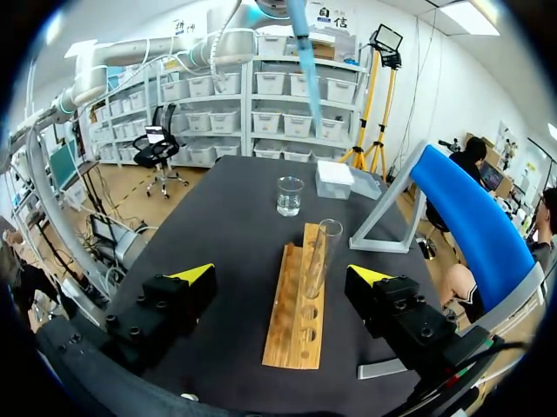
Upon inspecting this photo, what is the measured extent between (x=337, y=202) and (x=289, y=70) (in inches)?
76.61

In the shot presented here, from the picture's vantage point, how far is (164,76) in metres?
1.763

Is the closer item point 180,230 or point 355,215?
point 180,230

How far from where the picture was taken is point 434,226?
111.5 cm

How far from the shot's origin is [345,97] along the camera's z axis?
1.498 metres

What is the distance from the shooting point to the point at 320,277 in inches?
7.49

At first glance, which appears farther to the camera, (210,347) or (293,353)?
(210,347)

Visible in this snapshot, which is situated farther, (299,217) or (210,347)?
(299,217)

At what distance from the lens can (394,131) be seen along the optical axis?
2005mm

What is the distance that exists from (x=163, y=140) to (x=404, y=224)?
74.28 inches

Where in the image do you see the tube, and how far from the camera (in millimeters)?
[319,257], 170 millimeters

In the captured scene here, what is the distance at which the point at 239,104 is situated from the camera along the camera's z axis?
75.08 inches

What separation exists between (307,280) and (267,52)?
1.908 meters

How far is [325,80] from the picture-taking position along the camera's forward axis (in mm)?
1489

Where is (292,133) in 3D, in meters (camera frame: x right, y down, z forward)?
(0.109, -0.700, 1.760)

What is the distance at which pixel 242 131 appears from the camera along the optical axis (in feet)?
6.002

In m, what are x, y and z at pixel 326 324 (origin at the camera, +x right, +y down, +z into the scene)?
(0.074, 0.202, 0.250)

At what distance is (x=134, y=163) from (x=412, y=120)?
426.4cm
